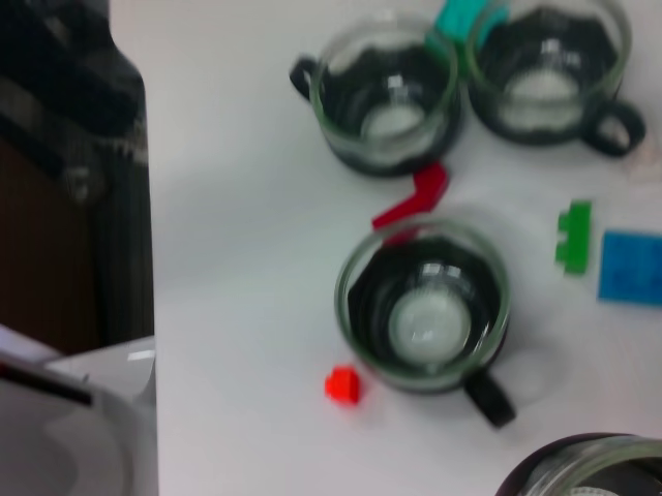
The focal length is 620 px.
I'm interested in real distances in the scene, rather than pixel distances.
[request] Let me check the distance from the point at x=355, y=402 to the point at x=81, y=153.
[reply] 140.4 centimetres
[request] From this vantage point, how far off is the point at x=355, y=402?
[reply] 30.6 centimetres
[request] Straight-line distance, the point at x=197, y=61 to the point at x=249, y=34?
[reply] 4.0 centimetres
[request] distance camera the point at x=208, y=237
[reply] 36.9 centimetres
[request] Which object lies further away from the lens, the point at x=197, y=61 or the point at x=81, y=153?
[reply] The point at x=81, y=153
[request] If you measured from the camera, would the point at x=530, y=70 or the point at x=249, y=34 be closer?
[reply] The point at x=530, y=70
[request] From this vantage point, how far off is the point at x=127, y=40?
[reply] 44.8 centimetres
